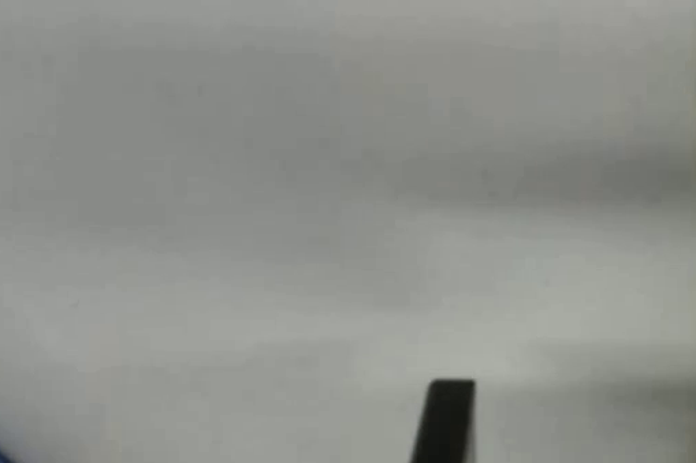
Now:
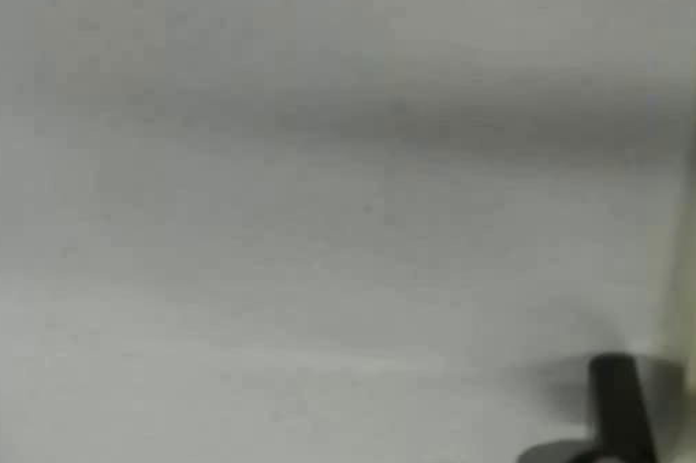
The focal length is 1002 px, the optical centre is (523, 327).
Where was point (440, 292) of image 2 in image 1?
[512, 322]
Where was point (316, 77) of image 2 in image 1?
[408, 157]
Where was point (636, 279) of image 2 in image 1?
[671, 306]
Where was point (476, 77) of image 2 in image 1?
[530, 151]
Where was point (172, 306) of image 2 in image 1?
[300, 341]
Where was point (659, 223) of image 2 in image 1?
[685, 259]
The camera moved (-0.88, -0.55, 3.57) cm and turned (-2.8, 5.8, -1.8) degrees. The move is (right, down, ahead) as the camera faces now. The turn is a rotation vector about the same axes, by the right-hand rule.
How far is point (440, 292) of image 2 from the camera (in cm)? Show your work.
Same point in image 1: (512, 322)
Lens distortion: small
Without the rotation = (512, 322) rotated by (2.8, -5.8, 1.8) degrees = (411, 271)
Parallax in x = 411 - 440 = -29 px
Pixels from centre = 411 - 523 = -112 px
Depth = (focal length * move right - pixels from centre * move ahead) / parallax = (1002 * (-0.88) - (-112) * 3.57) / (-29) = (-881.76 - (-399.84)) / (-29) = -481.92 / (-29) = 16.6 cm
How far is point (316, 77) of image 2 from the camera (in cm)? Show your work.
Same point in image 1: (408, 157)
Lens distortion: small
Without the rotation = (408, 157) rotated by (2.8, -5.8, 1.8) degrees = (308, 98)
Parallax in y = 98 - 77 = 21 px
Pixels from centre = 98 - 327 = -229 px
Depth = (focal length * move down - pixels from centre * move ahead) / parallax = (1002 * (-0.55) - (-229) * 3.57) / 21 = (-551.1 - (-817.53)) / 21 = 266.43 / 21 = 12.7 cm
